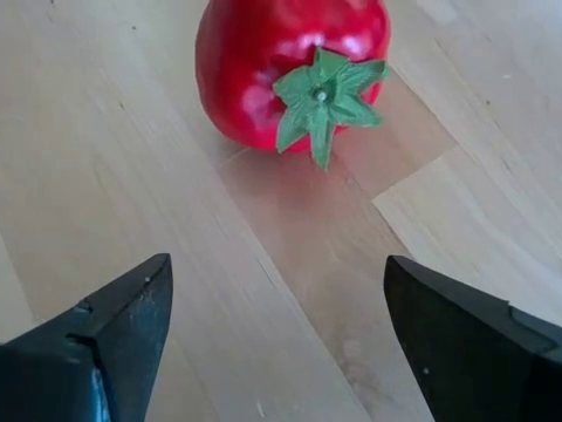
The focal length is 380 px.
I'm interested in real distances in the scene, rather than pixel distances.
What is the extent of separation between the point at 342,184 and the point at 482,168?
5.9 cm

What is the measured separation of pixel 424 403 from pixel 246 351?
2.54 inches

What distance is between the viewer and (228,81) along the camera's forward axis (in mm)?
128

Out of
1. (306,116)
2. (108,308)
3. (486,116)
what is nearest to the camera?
(108,308)

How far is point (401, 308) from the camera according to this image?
0.102 meters

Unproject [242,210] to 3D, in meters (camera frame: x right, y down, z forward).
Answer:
(-0.016, 0.000, 0.158)

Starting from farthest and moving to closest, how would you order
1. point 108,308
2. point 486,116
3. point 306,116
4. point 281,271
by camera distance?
point 486,116 > point 281,271 > point 306,116 > point 108,308

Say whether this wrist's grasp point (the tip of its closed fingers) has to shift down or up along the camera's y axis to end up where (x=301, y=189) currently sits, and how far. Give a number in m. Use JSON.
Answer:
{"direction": "up", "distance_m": 0.028}

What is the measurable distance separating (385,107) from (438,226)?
0.057 m

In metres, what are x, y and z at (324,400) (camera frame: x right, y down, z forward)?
(0.015, 0.067, 0.136)

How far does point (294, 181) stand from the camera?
6.40 inches

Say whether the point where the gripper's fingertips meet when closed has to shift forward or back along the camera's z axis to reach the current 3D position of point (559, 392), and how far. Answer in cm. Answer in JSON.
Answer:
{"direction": "back", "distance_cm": 4.9}

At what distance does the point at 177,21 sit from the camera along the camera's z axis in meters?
0.191

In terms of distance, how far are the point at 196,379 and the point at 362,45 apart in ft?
0.417

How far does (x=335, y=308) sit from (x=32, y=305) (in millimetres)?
120

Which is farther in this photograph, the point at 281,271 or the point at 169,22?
the point at 169,22

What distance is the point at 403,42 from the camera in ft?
0.612

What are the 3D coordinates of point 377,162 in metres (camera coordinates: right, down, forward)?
(0.040, -0.021, 0.166)

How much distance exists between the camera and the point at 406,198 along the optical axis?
161mm

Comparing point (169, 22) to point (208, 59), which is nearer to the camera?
point (208, 59)

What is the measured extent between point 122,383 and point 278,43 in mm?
101

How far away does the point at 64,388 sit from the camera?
48mm

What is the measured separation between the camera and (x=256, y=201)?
16.0cm

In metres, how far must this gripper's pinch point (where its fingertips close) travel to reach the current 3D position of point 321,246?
0.047

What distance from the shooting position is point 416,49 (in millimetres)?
185

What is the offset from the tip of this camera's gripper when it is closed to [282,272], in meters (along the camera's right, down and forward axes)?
(-0.001, 0.005, 0.041)
